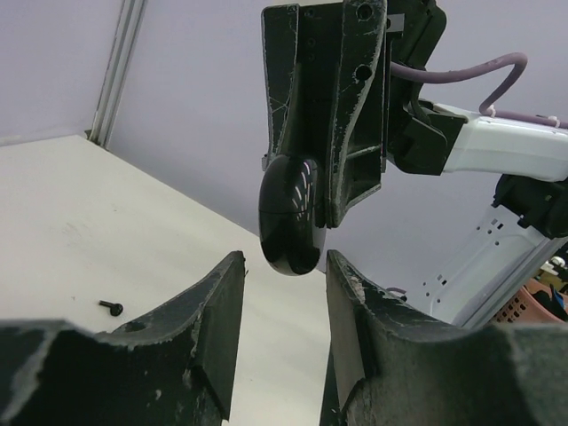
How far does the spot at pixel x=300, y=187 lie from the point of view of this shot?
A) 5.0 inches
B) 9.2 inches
A
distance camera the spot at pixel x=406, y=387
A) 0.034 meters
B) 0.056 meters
B
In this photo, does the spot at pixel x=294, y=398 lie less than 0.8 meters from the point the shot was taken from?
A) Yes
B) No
A
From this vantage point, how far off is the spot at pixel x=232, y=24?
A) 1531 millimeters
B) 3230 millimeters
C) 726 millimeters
C
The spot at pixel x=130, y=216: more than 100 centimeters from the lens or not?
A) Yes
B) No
B
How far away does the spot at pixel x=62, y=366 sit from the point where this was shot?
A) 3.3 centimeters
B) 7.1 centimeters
A
